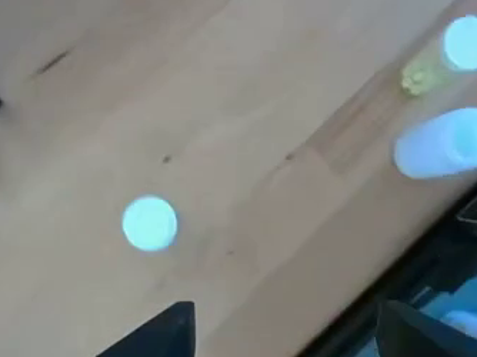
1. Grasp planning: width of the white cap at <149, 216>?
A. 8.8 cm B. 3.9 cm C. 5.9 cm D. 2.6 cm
D
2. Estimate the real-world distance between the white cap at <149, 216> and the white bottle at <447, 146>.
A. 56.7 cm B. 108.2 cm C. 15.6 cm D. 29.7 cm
C
